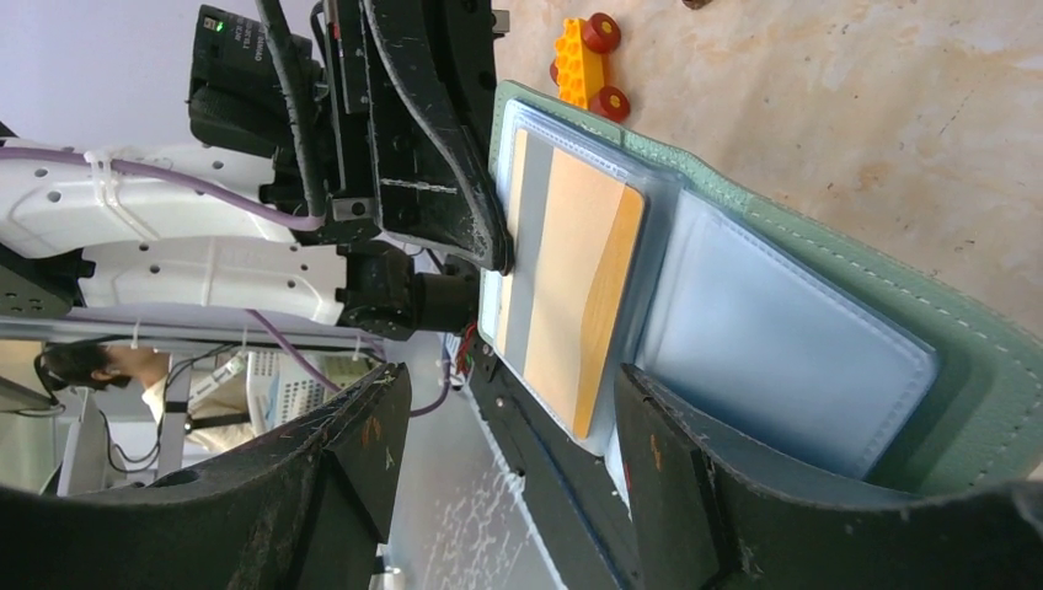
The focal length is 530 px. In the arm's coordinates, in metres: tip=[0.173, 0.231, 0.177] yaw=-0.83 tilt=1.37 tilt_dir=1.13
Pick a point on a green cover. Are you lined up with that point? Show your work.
Green cover: at (968, 443)
Where the gripper would land if lowered vertically: (576, 377)
Offset right in the picture ~ 0.090 m
Offset up in the picture ~ -0.020 m
Picture right, in the arm's axes = (cos(yaw), sin(yaw)) = (cos(-0.83), sin(-0.83)) = (0.675, -0.738)
Picture up, in the arm's axes = (-sin(yaw), cos(yaw)) = (0.738, 0.675)
Move = offset right * picture right + offset up * picture up = 0.090 * (0.675, -0.738) + (-0.020) * (0.738, 0.675) = (0.046, -0.080) m
Target = tip + move = (0.173, 0.231) + (0.046, -0.080) = (0.219, 0.151) m
Distance to move = sqrt(0.046**2 + (-0.080)**2) = 0.092 m
Lined up (within 0.02 m)? 0.092 >= 0.02, so no
